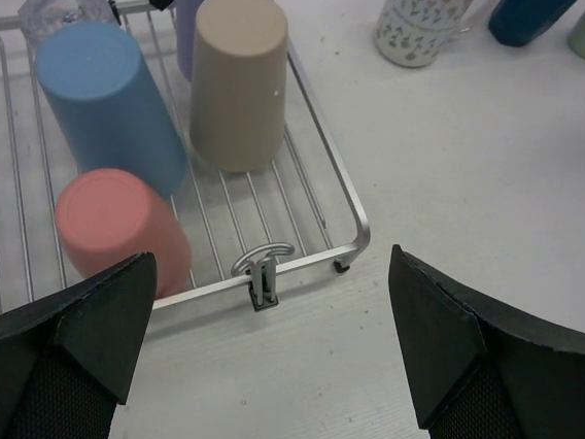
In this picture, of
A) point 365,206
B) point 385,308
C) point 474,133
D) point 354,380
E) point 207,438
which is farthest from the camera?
point 474,133

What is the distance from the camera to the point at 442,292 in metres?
0.103

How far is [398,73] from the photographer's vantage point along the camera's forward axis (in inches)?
19.26

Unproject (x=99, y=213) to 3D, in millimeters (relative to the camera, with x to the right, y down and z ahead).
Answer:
(-106, -3, 219)

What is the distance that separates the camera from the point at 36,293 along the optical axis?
34.0cm

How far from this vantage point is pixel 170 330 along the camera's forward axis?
0.346m

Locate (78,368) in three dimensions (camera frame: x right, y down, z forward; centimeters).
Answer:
(-5.2, 3.6, 9.7)

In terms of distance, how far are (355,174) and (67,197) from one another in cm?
28.5

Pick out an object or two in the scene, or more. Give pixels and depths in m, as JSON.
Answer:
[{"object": "orange-lined mug", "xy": [423, 23], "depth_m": 0.429}, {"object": "dish rack", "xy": [362, 227], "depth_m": 0.303}]

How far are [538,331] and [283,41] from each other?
0.770 feet

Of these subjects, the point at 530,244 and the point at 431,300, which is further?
the point at 530,244

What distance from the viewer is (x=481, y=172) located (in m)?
0.451

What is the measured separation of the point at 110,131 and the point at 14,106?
0.238 metres

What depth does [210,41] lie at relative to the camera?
0.245 meters

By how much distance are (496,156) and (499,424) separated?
0.454 meters

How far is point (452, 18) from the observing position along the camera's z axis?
1.387 feet

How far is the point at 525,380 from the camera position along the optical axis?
0.209 feet

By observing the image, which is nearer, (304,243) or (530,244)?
(304,243)
